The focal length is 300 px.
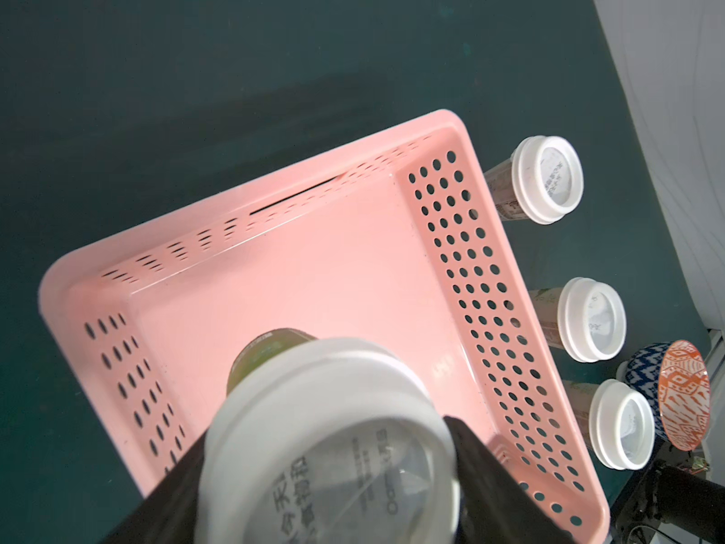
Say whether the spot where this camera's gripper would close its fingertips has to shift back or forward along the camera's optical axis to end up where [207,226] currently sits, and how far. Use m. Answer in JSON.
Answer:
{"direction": "forward", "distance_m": 0.046}

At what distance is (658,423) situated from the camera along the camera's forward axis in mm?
374

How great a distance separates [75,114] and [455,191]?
0.857ft

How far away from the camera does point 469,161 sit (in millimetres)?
219

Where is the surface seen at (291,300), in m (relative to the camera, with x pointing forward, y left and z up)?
(0.231, 0.055, -0.020)

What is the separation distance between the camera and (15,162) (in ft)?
0.539

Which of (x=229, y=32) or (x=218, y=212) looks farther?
(x=229, y=32)

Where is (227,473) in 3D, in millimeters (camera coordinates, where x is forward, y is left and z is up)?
(62, 28, -39)

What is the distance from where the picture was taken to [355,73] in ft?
0.880

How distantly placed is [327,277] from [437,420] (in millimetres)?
178

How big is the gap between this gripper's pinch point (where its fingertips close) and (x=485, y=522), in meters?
0.042

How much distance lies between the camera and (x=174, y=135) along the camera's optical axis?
0.202 m

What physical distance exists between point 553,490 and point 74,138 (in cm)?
45.3

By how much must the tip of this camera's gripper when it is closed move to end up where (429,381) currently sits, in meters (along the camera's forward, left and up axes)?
(0.192, -0.068, -0.046)

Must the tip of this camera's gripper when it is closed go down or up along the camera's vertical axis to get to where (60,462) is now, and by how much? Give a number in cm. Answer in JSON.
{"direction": "down", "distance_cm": 5.8}

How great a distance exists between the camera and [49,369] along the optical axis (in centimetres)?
16.9

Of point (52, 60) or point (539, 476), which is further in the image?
point (539, 476)

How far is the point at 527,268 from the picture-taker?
0.360m

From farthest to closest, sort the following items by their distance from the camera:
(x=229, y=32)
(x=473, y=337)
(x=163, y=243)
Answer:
1. (x=473, y=337)
2. (x=229, y=32)
3. (x=163, y=243)

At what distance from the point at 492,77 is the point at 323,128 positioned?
0.722ft

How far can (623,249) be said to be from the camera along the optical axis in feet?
1.486

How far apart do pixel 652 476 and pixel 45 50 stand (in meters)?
0.729

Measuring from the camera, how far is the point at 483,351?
0.952ft

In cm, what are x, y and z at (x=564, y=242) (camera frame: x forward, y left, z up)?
(39.3, -24.5, 3.4)

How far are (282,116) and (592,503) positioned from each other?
1.263 ft

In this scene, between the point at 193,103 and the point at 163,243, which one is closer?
the point at 163,243

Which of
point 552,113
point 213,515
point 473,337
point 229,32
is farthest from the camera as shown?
point 552,113
